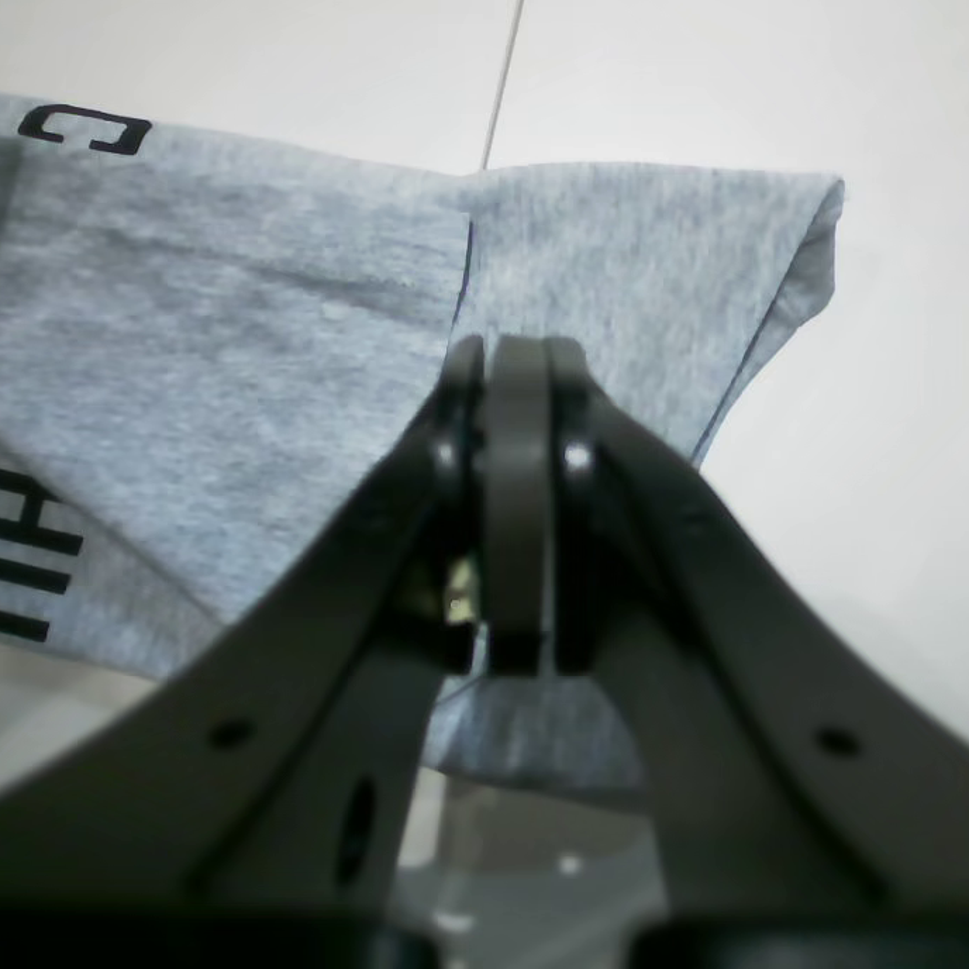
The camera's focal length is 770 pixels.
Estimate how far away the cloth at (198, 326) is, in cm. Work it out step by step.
Real size ≈ 15.6 cm
Opposite edges: (133, 670), (235, 135)
Size in pixels = √((235 - 133)² + (670 - 135)²) = 545 px
Distance = focal length × real size / size in pixels = 770 × 15.6 / 545 = 22.0 cm
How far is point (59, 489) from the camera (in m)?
0.219
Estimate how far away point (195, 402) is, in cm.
22.0
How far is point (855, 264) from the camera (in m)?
0.220
